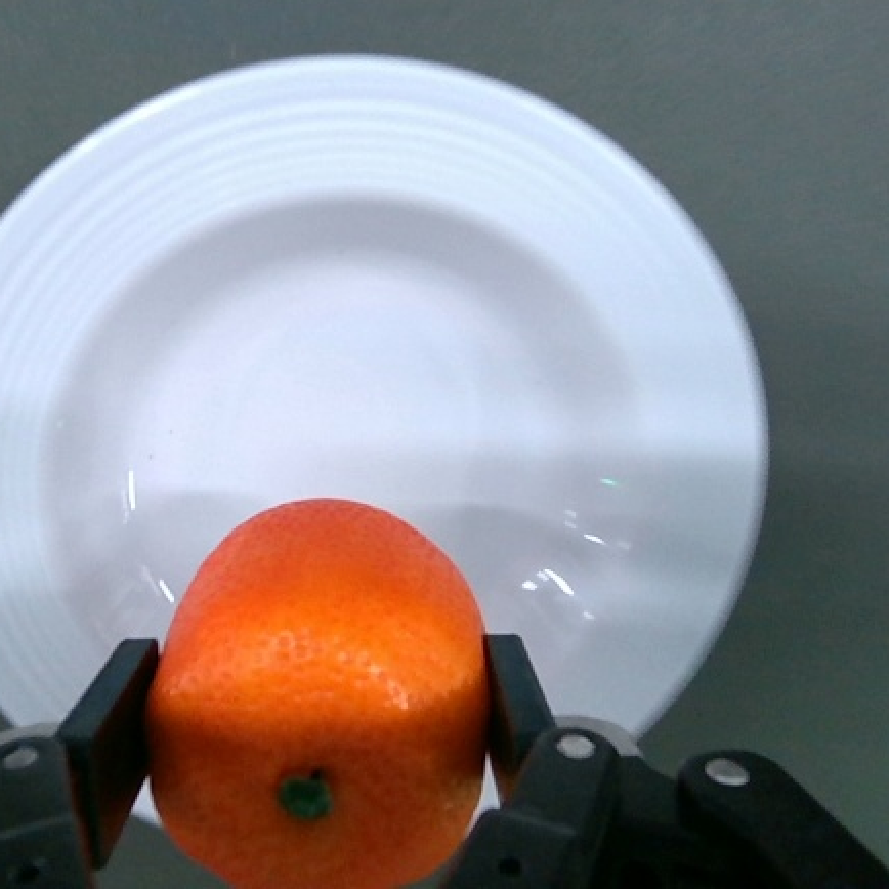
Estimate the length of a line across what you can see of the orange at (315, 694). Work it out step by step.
Physical span ≈ 5.8 cm
Edges: (150, 694), (486, 694)
Span in the image = 486 - 150 = 336 px
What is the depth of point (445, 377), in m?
0.223
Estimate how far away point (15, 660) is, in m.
0.213
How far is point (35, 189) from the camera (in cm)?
18.9
